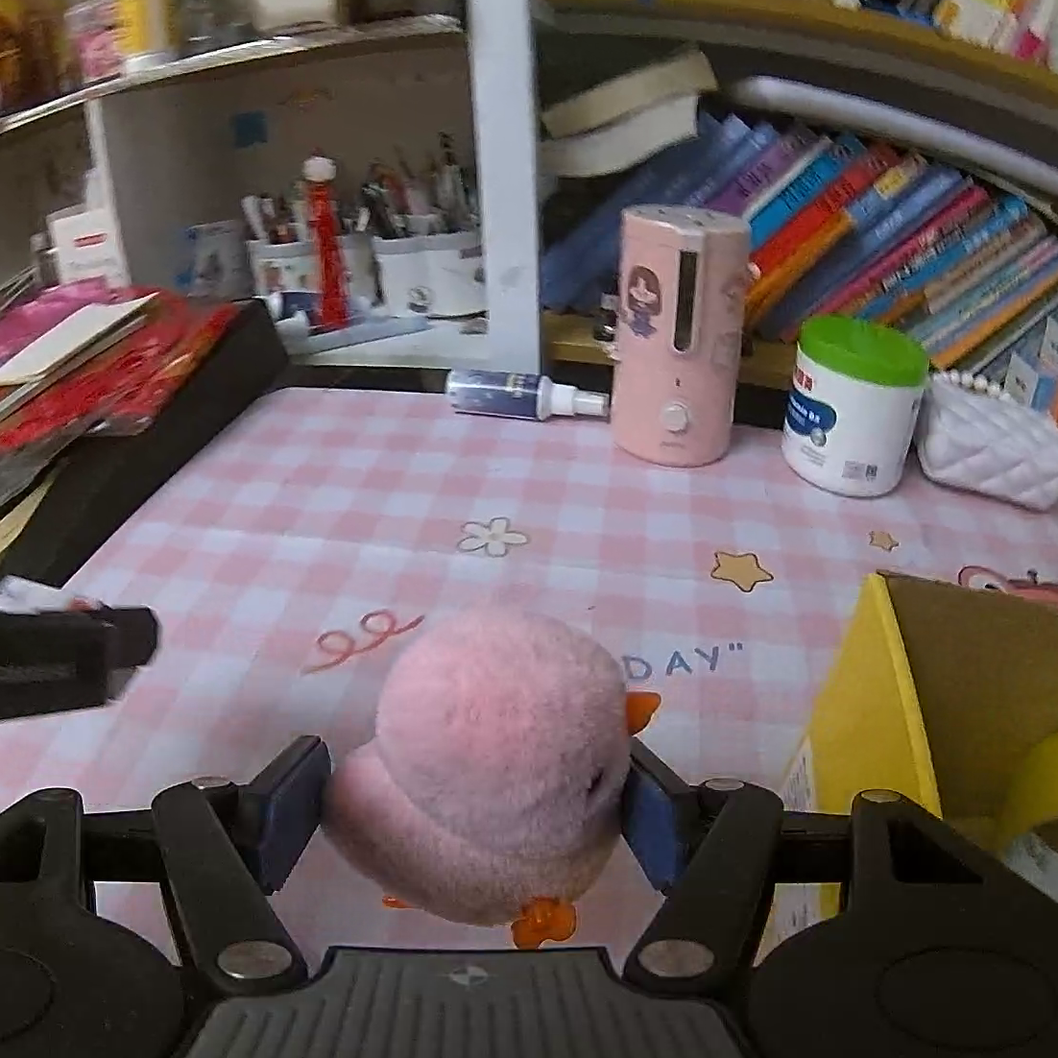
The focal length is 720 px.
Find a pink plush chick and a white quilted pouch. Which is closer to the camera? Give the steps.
Pink plush chick: pixel (491, 760), depth ≈ 11.6 cm
White quilted pouch: pixel (995, 444), depth ≈ 39.2 cm
Depths: 11.6 < 39.2
Answer: pink plush chick
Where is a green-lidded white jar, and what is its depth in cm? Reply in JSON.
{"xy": [855, 405], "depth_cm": 39.0}
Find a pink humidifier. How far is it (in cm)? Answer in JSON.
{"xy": [678, 338], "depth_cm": 40.4}
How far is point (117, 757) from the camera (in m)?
0.293
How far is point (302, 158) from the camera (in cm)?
73.9
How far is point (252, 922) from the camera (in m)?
0.062
